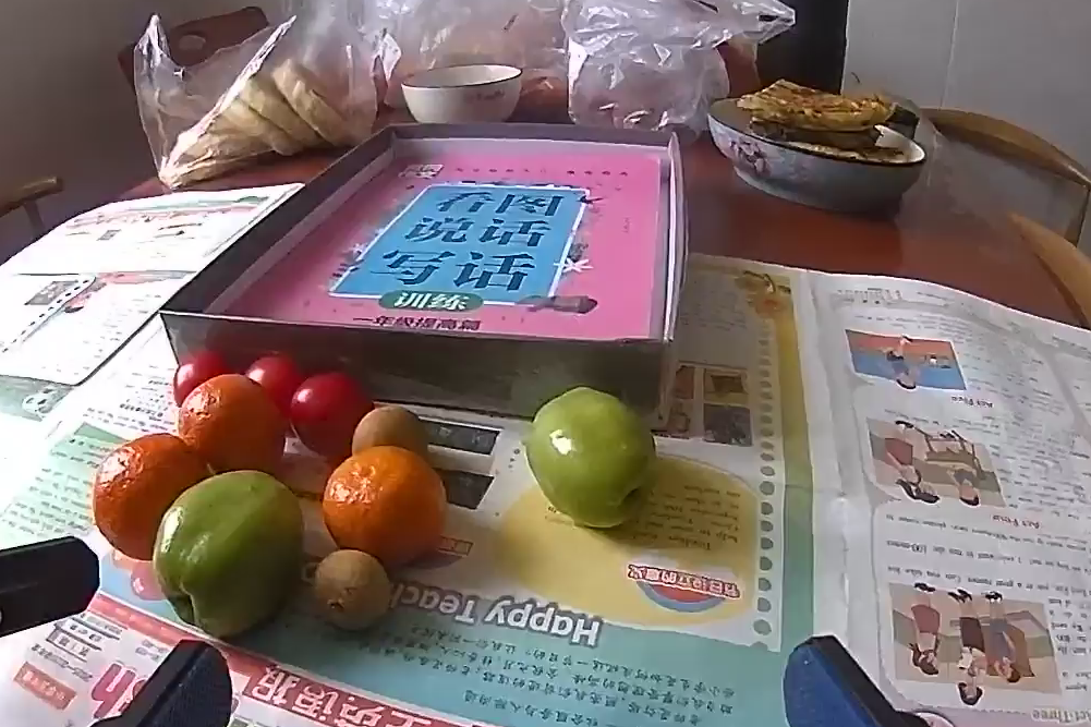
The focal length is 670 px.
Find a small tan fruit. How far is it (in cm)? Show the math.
Position in the image: (352, 591)
Opposite edges: (352, 549), (352, 629)
Apparent size = 629 - 549 = 80 px
Real size ≈ 2.3 cm
Depth = focal length × real size / apparent size = 670 × 2.3 / 80 = 19.3 cm
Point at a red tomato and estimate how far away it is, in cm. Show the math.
Position in the image: (328, 403)
Opposite edges: (309, 448), (345, 374)
Apparent size = √((345 - 309)² + (448 - 374)²) = 82 px
Real size ≈ 3.1 cm
Depth = focal length × real size / apparent size = 670 × 3.1 / 82 = 25.3 cm
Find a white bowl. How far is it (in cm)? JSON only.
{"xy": [485, 88], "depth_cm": 52.8}
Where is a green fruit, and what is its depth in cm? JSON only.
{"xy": [231, 536], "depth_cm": 17.8}
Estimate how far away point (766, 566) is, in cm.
20.5
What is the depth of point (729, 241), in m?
0.390
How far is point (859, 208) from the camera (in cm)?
43.3
